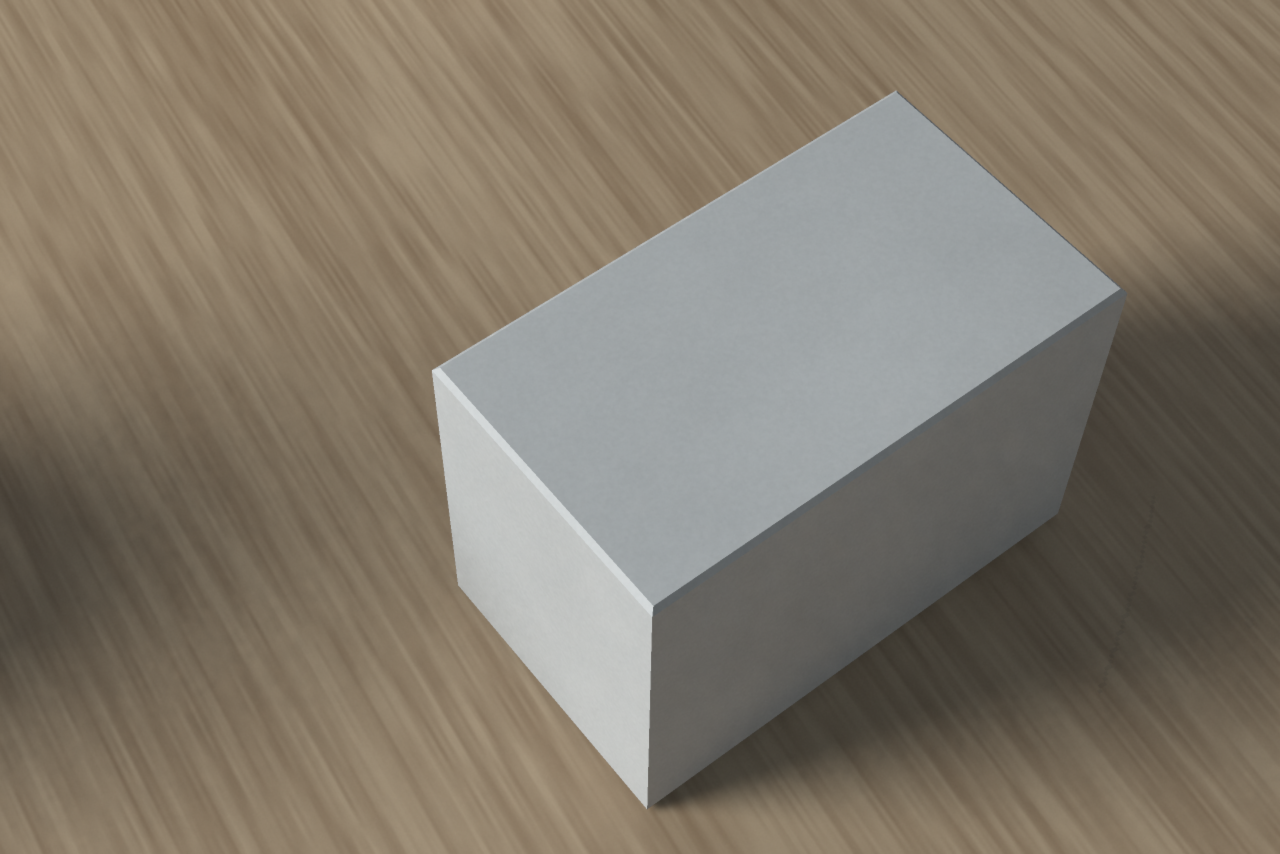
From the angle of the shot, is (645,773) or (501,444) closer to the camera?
(501,444)

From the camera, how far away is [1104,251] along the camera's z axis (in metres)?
0.370

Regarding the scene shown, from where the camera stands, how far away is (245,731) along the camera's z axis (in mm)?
318

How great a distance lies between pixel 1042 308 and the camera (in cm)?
29.0

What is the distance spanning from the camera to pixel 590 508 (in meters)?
0.272

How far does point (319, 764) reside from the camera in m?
0.315

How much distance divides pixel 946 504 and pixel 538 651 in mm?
63

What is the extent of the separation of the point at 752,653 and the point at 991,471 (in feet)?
0.144

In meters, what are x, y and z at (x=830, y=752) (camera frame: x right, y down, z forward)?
(0.028, 0.048, 0.317)

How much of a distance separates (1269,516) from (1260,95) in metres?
0.091

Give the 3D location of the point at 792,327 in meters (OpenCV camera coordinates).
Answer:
(0.020, -0.013, 0.288)

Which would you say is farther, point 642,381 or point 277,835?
point 277,835

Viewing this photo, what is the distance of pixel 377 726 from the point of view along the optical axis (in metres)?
0.318

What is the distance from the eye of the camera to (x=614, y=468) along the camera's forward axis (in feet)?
0.902

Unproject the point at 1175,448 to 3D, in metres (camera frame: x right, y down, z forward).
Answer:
(0.086, 0.003, 0.347)

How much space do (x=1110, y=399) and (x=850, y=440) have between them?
9.0 cm

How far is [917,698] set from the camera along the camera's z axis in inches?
12.66

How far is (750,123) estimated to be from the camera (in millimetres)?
386

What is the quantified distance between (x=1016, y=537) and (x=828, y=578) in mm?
52

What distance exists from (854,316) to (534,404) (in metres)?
0.045
